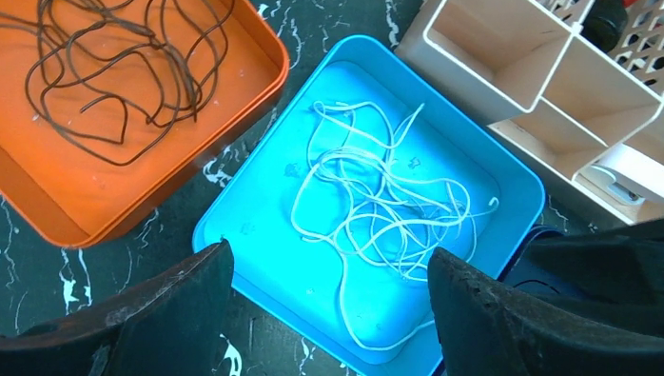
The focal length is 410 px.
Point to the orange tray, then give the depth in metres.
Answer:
(32, 209), 0.245 metres

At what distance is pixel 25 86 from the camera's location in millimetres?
278

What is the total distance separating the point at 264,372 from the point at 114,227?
15.4 cm

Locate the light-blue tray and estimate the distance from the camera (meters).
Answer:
[251,252], 0.308 meters

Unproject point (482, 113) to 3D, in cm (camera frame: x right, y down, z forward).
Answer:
(10.4, -5.1, 28.5)

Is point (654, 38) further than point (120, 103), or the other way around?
point (654, 38)

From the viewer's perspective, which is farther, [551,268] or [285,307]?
[285,307]

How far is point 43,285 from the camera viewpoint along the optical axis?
28.5cm

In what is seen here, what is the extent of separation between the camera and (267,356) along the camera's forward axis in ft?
1.02

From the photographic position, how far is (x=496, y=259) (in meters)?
0.29

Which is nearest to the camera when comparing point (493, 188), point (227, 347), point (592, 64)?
point (592, 64)

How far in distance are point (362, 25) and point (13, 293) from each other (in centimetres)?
32.2

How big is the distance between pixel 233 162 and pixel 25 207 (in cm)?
13.1

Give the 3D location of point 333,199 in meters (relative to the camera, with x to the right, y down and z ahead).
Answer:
(0.001, 0.009, 0.319)

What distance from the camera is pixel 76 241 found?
0.25 meters

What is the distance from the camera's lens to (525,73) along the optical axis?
287mm

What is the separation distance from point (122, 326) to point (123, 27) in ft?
0.93

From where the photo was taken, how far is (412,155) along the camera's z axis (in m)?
0.33

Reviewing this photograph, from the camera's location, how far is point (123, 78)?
29.4 cm
